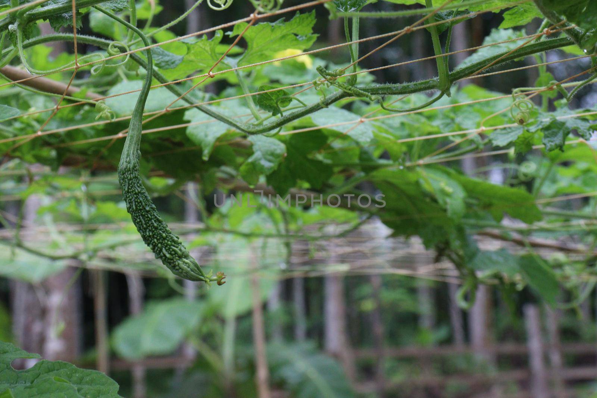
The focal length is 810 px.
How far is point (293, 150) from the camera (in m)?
0.98
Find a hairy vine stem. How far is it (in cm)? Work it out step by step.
Pixel: (327, 100)
Edges: (5, 58), (574, 41)
Size in pixels = sqrt((574 - 5)^2 + (58 - 41)^2) = 569 px
Real size: about 50.2 cm
Distance from the camera = focal length * real size / size in pixels = 810 * 50.2 / 569 = 71.5 cm
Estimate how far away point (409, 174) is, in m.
1.05
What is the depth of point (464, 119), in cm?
103.8
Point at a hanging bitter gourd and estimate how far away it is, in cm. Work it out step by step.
Pixel: (141, 197)
Edges: (103, 8), (174, 273)
Size in pixels = sqrt((174 - 103)^2 + (273 - 8)^2) = 274 px
Real size: about 21.1 cm
Distance from the camera = focal length * real size / size in pixels = 810 * 21.1 / 274 = 62.4 cm
